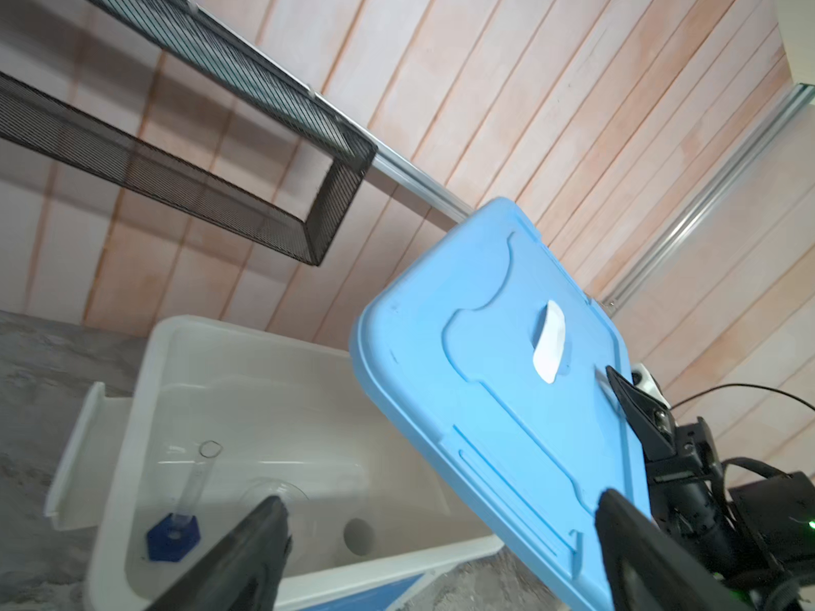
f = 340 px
the blue lid/the white bin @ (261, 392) closer to jaws = The blue lid
